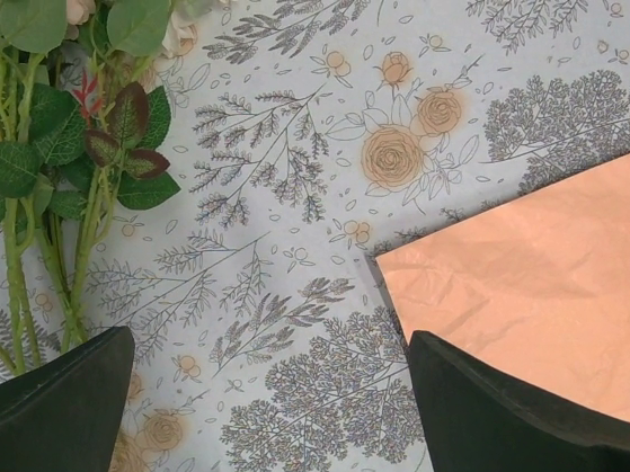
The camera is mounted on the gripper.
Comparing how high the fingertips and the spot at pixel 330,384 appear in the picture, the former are higher.
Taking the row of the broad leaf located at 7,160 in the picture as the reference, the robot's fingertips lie below it.
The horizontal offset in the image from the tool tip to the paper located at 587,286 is 19.7 centimetres right.
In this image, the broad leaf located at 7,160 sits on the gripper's left.
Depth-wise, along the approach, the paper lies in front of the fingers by 10.9 centimetres.
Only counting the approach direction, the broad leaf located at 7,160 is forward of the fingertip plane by 13.3 centimetres.
